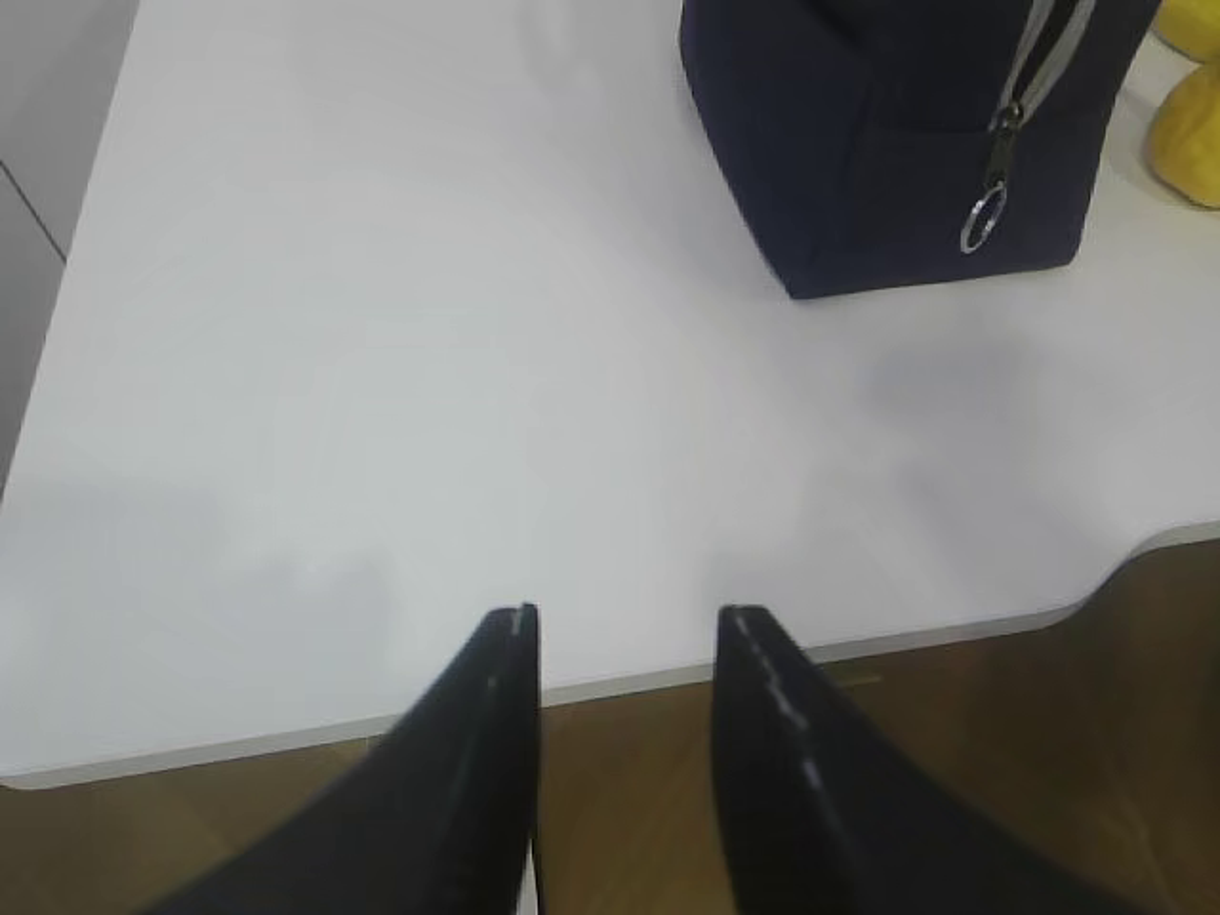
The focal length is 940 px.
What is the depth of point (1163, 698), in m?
1.043
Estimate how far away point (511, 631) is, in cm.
10.7
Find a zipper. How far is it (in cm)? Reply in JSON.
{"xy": [1018, 105], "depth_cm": 36.7}
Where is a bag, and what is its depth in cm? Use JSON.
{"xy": [904, 142], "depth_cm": 37.4}
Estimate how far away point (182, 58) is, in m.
0.578
